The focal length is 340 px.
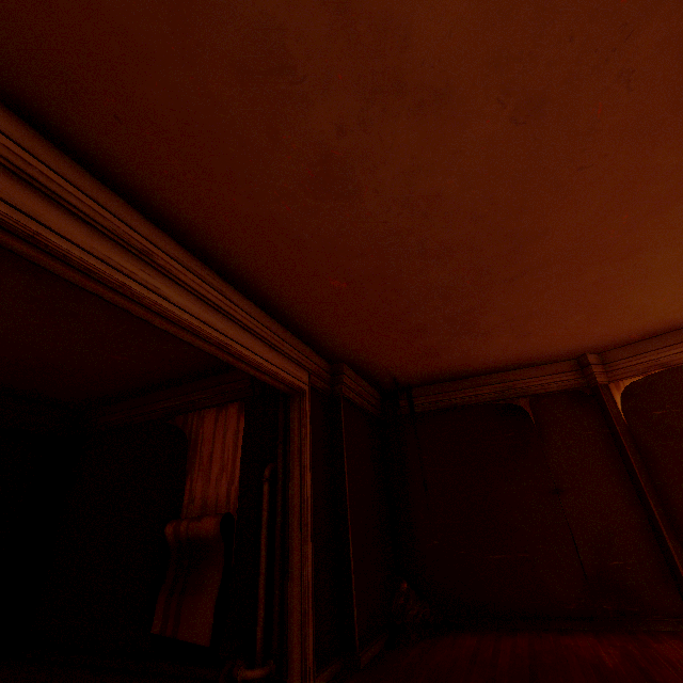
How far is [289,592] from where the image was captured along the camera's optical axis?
3.73 metres

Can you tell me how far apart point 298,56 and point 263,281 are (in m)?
2.10

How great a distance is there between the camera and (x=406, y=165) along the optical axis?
2619 mm

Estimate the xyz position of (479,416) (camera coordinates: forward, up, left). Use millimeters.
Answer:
(6371, -1404, -2578)

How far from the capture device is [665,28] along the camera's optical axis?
196 centimetres

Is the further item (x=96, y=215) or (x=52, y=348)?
(x=52, y=348)

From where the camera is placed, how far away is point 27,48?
1868 millimetres

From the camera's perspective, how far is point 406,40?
1.94 metres

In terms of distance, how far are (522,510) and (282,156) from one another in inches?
241

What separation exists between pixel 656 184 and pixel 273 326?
13.1ft

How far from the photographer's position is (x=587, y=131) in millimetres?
2469

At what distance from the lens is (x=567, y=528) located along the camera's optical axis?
5254mm

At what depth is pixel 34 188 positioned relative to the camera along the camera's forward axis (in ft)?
7.14

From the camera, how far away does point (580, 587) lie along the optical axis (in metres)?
4.93

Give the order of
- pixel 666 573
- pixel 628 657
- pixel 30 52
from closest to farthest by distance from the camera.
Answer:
pixel 30 52
pixel 628 657
pixel 666 573

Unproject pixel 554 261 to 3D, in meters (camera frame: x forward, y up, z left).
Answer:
(3.73, 0.87, -2.33)

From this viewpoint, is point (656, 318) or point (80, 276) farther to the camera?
point (656, 318)

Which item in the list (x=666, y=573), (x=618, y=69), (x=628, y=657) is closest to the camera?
(x=618, y=69)

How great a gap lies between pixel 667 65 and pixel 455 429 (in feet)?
17.9

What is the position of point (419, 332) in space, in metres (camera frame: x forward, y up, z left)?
(4.95, 0.13, -1.14)

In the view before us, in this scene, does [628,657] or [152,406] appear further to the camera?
[152,406]

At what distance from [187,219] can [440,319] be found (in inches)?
129

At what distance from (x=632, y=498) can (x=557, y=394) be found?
1.79m
